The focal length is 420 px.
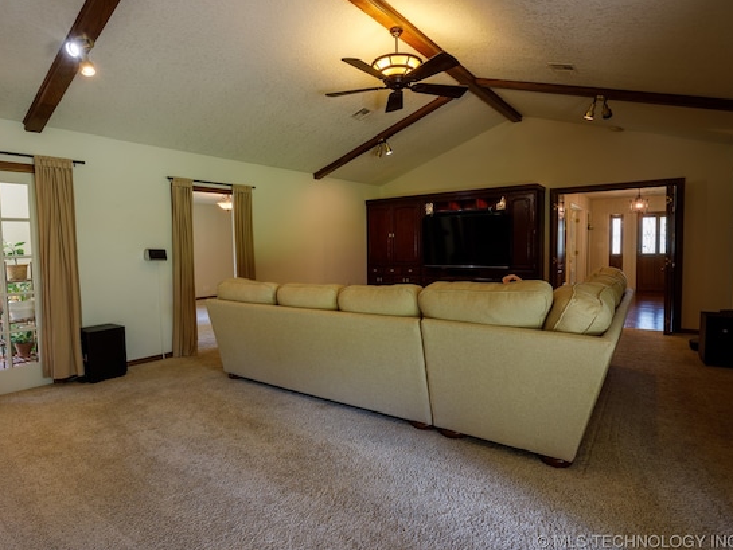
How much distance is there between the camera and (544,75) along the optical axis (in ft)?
14.1

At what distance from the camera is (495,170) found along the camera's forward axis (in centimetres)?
715

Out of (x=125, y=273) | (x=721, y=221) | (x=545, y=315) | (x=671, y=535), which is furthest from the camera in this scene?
(x=721, y=221)

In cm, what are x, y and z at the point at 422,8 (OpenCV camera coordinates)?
(43, -206, 323)

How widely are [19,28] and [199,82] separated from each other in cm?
136

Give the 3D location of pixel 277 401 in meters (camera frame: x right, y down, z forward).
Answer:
(-0.73, 1.03, 3.41)

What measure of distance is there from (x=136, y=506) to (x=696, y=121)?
616 centimetres

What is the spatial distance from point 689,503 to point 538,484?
2.16ft

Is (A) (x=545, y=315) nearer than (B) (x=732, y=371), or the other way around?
(A) (x=545, y=315)

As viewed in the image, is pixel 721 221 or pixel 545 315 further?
pixel 721 221

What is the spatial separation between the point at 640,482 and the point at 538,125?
19.1ft

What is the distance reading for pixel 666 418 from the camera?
303cm

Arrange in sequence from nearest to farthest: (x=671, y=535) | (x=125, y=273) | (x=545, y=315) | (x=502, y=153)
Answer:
(x=671, y=535), (x=545, y=315), (x=125, y=273), (x=502, y=153)

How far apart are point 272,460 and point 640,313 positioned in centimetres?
722

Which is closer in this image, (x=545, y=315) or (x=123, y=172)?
(x=545, y=315)

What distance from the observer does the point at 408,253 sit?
763 cm

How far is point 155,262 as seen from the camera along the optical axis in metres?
4.79

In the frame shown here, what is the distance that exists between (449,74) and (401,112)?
115 centimetres

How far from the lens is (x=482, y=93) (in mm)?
5140

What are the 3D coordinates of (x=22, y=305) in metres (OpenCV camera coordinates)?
(-3.30, 0.29, 3.89)

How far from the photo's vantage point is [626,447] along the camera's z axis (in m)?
2.61

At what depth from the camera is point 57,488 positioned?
219 centimetres

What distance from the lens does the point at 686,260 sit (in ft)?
19.2
